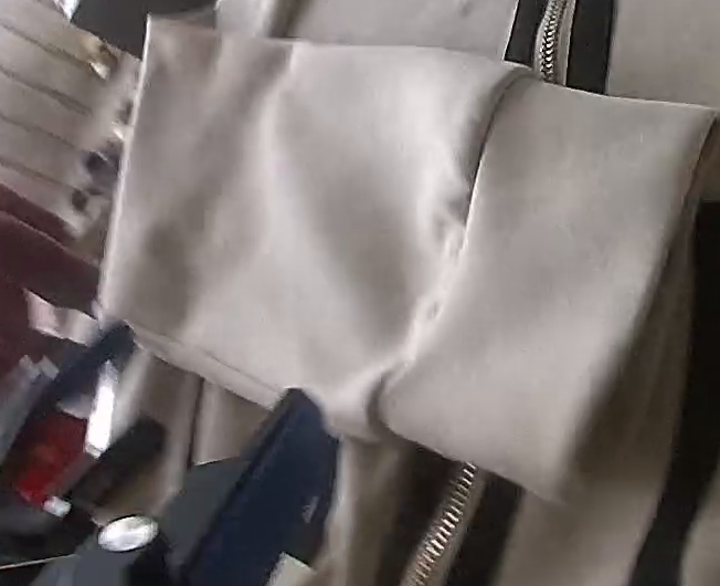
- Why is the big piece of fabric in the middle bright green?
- It isn't green; the fabric is a pale greyish beige.
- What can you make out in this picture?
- I can see folded pale fabric, metal zipper teeth on dark strips, dark blue and black gripper parts, and some blurry red, maroon and white items at the left.
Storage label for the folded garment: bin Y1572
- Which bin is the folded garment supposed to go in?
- It should go in bin Y1572.
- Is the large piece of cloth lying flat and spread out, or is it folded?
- It is folded over, with creases and a raised fold toward the right.
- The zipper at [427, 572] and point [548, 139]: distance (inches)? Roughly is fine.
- The direct distance between the zipper at [427, 572] and point [548, 139] works out to 5 inches.
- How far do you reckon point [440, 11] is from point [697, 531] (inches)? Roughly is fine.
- The distance of point [440, 11] from point [697, 531] is about 9 inches.
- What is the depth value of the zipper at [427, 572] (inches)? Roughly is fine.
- In this image, the depth of the zipper at [427, 572] is roughly 8 inches.
